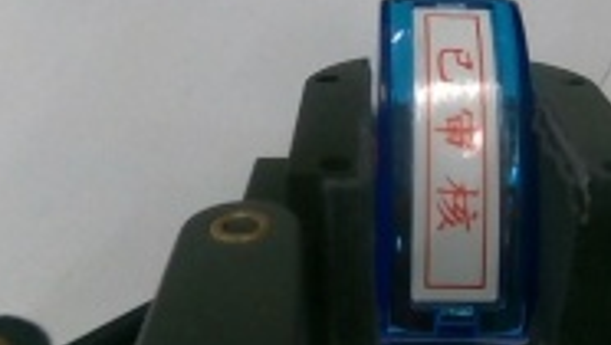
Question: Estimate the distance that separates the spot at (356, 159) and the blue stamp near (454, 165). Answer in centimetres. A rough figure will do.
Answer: Straight line: 2 cm.

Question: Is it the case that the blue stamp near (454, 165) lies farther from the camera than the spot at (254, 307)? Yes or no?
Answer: Yes

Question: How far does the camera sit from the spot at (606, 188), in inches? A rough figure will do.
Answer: That's 3 in.

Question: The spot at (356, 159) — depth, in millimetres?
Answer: About 90 mm from the camera.

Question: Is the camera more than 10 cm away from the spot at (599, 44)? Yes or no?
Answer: Yes

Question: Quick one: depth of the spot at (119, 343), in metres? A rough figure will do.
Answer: About 0.08 m from the camera.

